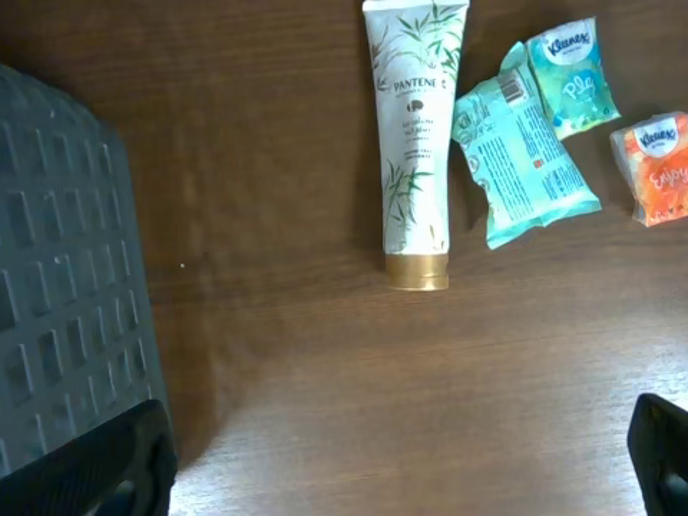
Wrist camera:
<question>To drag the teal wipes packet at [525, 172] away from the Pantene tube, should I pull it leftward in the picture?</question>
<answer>no</answer>
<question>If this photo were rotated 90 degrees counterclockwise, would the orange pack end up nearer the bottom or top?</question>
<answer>top</answer>
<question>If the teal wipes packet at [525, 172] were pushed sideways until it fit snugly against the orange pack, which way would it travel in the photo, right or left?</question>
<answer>right</answer>
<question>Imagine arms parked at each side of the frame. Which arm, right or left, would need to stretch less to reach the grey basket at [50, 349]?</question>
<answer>left</answer>
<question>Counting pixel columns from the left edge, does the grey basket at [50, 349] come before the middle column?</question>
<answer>yes</answer>
